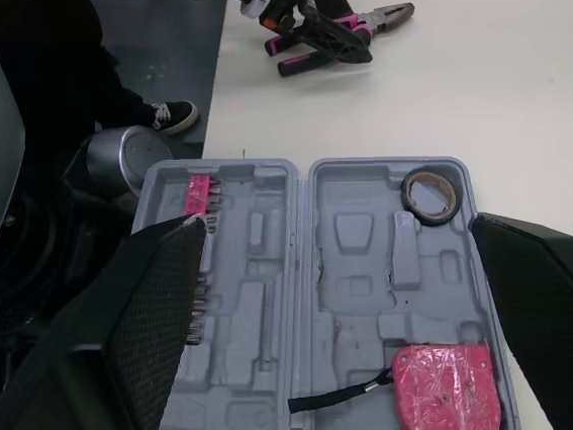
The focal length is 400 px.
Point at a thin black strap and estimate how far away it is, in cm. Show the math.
Location: (305, 404)
Endpoints: (289, 409), (390, 377)
Apparent size = sqrt((390 - 289)^2 + (409 - 377)^2) = 106 px
True size: about 6.2 cm
Distance = focal length * true size / apparent size = 400 * 6.2 / 106 = 23.4 cm
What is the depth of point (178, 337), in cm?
8.1
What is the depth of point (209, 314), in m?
0.263
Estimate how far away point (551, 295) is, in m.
0.070
